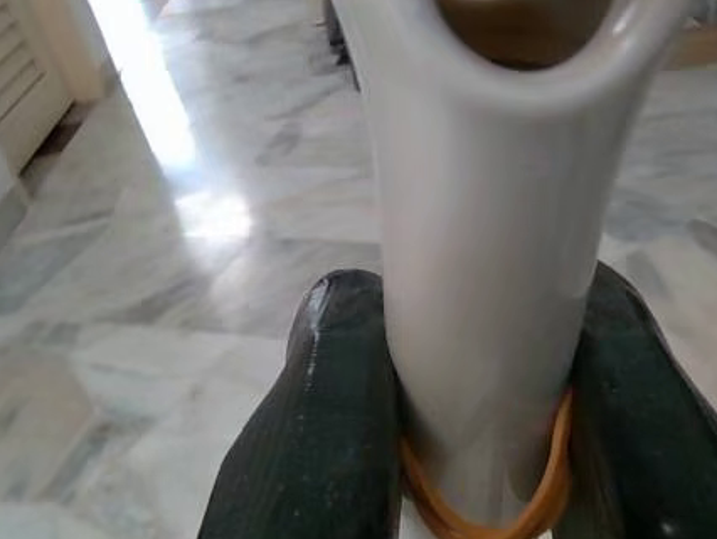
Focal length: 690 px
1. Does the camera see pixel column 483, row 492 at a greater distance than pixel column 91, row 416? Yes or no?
no
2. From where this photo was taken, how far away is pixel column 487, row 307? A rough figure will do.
0.06 m
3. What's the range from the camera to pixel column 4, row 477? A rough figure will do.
1.16 m
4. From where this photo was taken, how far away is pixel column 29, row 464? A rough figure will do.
1.17 m
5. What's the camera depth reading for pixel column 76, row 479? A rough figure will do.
1.12 m
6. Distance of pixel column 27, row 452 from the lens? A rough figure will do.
1.19 m
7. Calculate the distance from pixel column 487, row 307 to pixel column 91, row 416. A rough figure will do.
1.28 m
